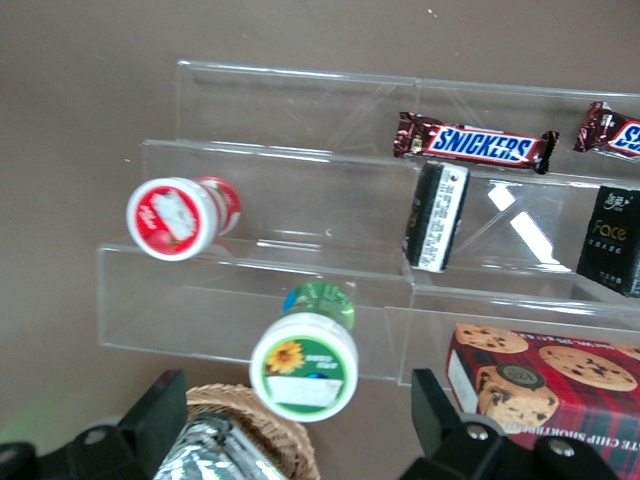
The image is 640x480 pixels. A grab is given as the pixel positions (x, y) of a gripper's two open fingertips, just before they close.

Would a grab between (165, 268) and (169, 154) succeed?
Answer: Yes

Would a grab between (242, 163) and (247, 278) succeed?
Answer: No

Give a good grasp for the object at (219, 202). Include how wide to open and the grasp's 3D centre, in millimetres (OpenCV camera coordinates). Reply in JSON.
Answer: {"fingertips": [[169, 163], [205, 267]], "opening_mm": 79, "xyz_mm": [-100, -18, 280]}

